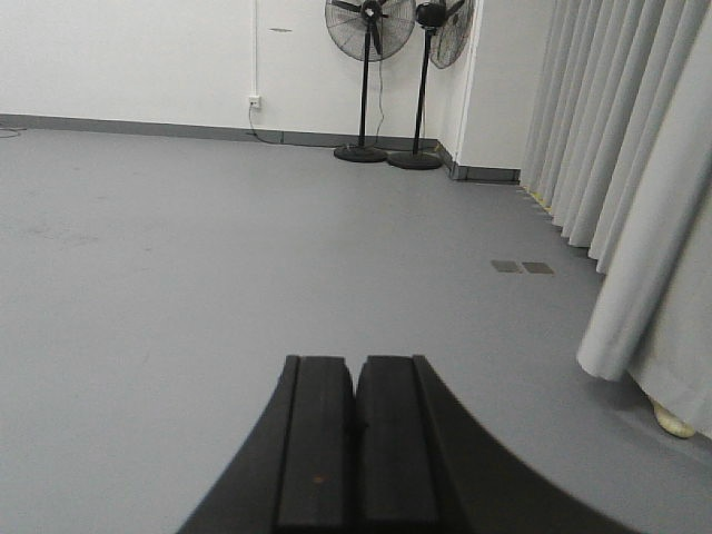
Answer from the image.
Q1. Who is nearer to the camera, the white wall at (134, 55) or the point at (620, 277)?
A1. The point at (620, 277).

Q2. Who is nearer to the camera, the point at (521, 108) or the point at (316, 77)?
A2. The point at (521, 108).

Q3. Who is nearer to the camera, the point at (436, 324) or the point at (114, 59)?
A3. The point at (436, 324).

